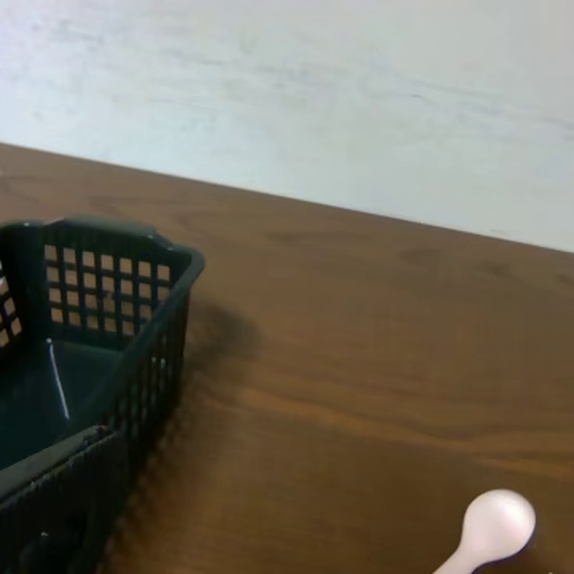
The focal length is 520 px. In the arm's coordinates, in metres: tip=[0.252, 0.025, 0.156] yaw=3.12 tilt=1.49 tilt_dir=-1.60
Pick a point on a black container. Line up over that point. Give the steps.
Black container: pixel (24, 340)
Going straight down, the gripper lands: below the picture
Error right in the picture ≈ -0.207 m
Error up in the picture ≈ 0.203 m
Picture right, in the arm's axes = (cos(yaw), sin(yaw)) = (cos(3.12), sin(3.12)) = (-1.000, 0.022)
Picture up, in the arm's axes = (-sin(yaw), cos(yaw)) = (-0.022, -1.000)
Move = error right × picture right + error up × picture up = -0.207 × (-1.000, 0.022) + 0.203 × (-0.022, -1.000) = (0.203, -0.208) m
New position = tip + move = (0.252, 0.025) + (0.203, -0.208) = (0.455, -0.183) m
Length of the move = √(0.203² + (-0.208)²) = 0.291 m
Lined up to begin with (within 0.02 m)? 0.291 ≥ 0.02, so no
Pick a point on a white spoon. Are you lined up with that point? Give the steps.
White spoon: pixel (499, 523)
Going straight down, the gripper lands: below the picture
Error right in the picture ≈ 0.088 m
Error up in the picture ≈ 0.114 m
Picture right, in the arm's axes = (cos(yaw), sin(yaw)) = (cos(3.12), sin(3.12)) = (-1.000, 0.022)
Picture up, in the arm's axes = (-sin(yaw), cos(yaw)) = (-0.022, -1.000)
Move = error right × picture right + error up × picture up = 0.088 × (-1.000, 0.022) + 0.114 × (-0.022, -1.000) = (-0.091, -0.112) m
New position = tip + move = (0.252, 0.025) + (-0.091, -0.112) = (0.161, -0.087) m
Length of the move = √((-0.091)² + (-0.112)²) = 0.144 m
Lined up (within 0.02 m)? 0.144 ≥ 0.02, so no
